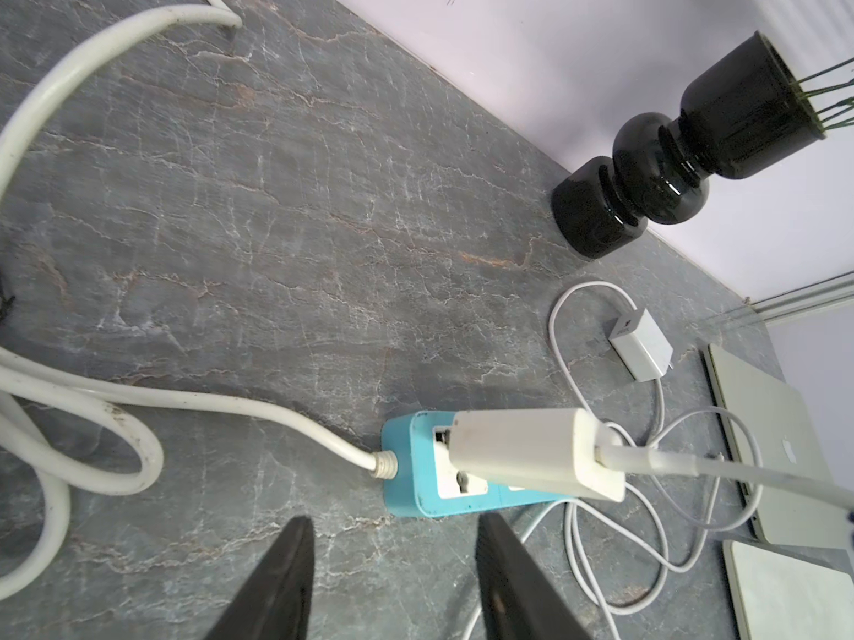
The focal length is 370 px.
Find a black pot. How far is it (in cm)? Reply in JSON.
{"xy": [745, 122], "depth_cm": 27.9}
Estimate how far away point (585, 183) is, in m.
0.38
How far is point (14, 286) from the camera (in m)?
0.16
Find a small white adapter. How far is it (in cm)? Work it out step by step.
Position in the image: (532, 448)
Edge pixels: (449, 437), (595, 454)
Apparent size = sqrt((595 - 449)**2 + (454 - 437)**2) = 147 px
Actual size ~ 6.9 cm
Depth = focal length * actual size / apparent size = 370 * 6.9 / 147 = 17.4 cm
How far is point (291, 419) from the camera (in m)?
0.18
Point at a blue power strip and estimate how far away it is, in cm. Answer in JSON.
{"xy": [407, 436], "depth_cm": 19.5}
